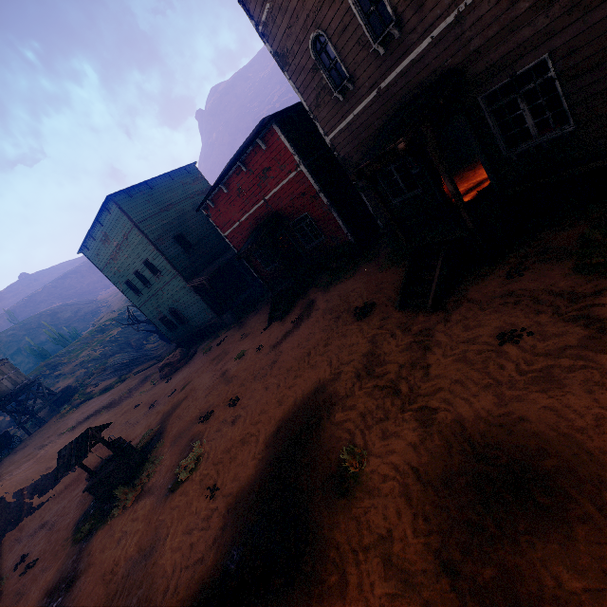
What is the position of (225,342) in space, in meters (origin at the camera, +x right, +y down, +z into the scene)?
(-4.77, 2.40, 18.52)

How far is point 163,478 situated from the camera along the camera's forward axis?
9383 mm

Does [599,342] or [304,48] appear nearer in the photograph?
[599,342]

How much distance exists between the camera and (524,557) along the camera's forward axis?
314 centimetres

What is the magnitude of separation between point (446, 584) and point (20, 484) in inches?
872

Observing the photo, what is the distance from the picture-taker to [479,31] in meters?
6.18

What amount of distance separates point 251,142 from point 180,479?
12869 millimetres

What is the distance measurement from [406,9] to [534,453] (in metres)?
9.03

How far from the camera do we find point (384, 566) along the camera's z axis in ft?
12.6

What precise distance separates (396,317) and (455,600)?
594 cm

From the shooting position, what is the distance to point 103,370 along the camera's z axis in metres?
34.1

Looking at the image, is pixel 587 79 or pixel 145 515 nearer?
pixel 587 79

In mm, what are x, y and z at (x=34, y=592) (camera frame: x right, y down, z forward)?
(-7932, 8519, 8953)

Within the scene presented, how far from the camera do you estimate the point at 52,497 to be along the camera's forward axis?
50.1 feet

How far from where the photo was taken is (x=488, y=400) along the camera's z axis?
470 centimetres

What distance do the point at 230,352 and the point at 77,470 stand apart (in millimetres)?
10124

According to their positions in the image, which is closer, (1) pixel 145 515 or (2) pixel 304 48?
(1) pixel 145 515

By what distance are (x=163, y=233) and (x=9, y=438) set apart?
2230 cm

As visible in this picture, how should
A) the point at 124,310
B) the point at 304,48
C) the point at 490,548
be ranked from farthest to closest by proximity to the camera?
1. the point at 124,310
2. the point at 304,48
3. the point at 490,548

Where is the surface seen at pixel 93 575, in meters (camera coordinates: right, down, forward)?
(-5.39, 6.97, 7.78)

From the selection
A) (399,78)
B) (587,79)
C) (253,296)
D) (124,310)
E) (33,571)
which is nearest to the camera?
(587,79)

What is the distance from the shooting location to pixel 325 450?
6051 mm

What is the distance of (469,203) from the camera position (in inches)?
345
